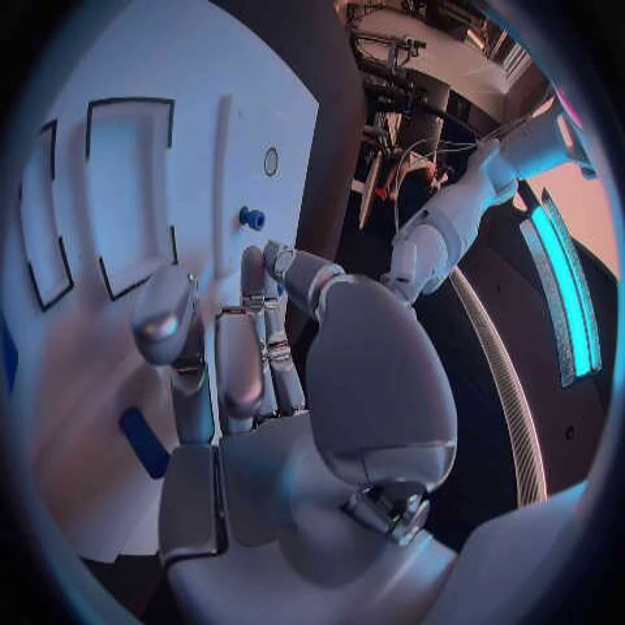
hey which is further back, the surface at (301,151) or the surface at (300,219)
surface at (300,219)
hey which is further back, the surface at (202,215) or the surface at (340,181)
surface at (340,181)
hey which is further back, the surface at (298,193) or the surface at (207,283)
surface at (298,193)
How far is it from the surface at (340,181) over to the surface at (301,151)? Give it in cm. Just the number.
26.4
